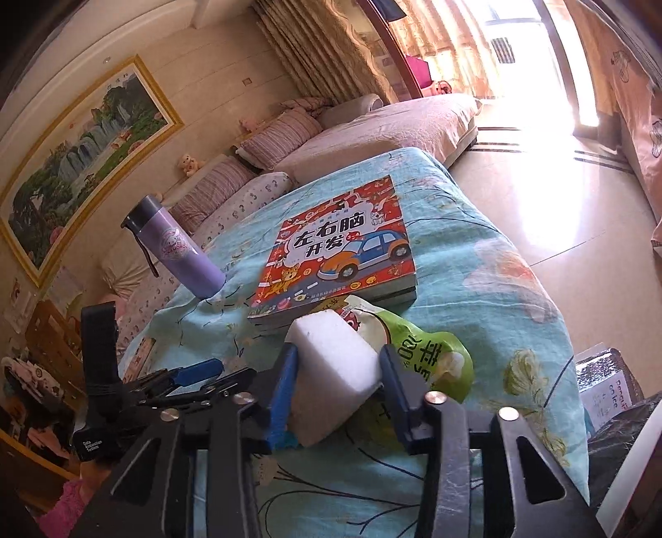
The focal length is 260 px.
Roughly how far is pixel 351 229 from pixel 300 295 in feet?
0.290

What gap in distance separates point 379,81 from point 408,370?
2.354 meters

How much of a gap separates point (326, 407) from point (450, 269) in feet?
0.470

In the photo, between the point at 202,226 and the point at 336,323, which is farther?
the point at 202,226

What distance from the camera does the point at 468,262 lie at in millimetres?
186

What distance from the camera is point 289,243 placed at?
0.973ft

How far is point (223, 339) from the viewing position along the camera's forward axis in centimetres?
28.3

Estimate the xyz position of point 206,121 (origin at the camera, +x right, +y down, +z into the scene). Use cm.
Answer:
(-121.9, -152.3, 179.9)

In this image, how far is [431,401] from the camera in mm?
74

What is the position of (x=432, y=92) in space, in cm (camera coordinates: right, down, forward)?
(109.9, -219.7, 215.8)

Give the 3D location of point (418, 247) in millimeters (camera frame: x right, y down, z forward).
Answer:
(78, -35, 230)

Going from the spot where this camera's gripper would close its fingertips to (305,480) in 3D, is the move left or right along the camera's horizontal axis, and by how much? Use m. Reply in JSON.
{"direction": "left", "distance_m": 0.022}

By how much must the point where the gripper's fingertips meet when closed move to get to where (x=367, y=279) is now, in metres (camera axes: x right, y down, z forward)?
(0.023, -0.040, 0.067)

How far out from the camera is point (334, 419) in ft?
0.371

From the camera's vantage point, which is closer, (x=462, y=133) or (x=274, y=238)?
(x=274, y=238)

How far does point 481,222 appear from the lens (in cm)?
22.0

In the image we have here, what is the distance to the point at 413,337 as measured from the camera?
5.83 inches

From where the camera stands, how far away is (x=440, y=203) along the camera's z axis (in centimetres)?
26.2

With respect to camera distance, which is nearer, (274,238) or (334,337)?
(334,337)

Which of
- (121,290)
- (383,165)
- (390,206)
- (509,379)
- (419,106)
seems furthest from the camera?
(121,290)

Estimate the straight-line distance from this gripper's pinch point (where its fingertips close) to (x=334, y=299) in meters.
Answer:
0.071

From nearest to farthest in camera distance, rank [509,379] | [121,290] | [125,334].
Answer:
[509,379] < [125,334] < [121,290]

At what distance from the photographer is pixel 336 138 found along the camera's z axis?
145.1cm

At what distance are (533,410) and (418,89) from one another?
2.416 m

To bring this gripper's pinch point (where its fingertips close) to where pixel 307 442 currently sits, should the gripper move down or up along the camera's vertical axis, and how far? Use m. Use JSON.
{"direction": "down", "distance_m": 0.058}

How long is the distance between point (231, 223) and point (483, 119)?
2277mm

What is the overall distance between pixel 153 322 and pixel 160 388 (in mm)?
388
